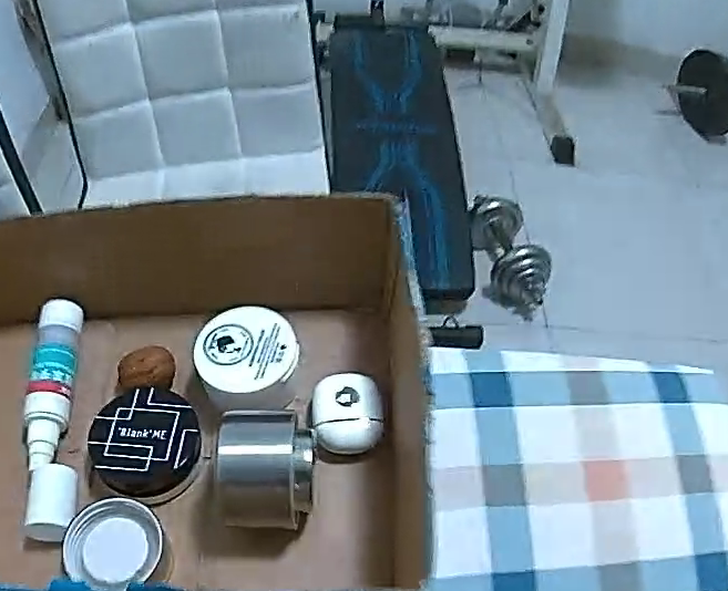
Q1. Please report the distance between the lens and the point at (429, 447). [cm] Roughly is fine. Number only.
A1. 31

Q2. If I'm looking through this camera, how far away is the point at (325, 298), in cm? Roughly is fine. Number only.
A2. 49

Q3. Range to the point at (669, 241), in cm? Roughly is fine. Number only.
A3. 164

